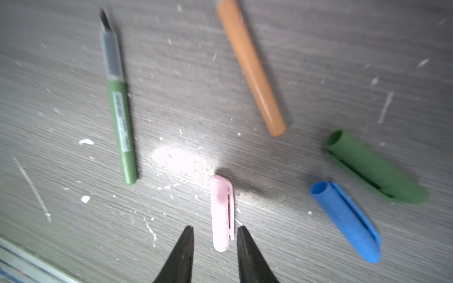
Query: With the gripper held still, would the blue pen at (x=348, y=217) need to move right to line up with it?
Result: nope
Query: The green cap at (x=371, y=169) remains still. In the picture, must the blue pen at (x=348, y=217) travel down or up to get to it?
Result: up
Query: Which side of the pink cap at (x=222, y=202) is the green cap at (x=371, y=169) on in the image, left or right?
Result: right
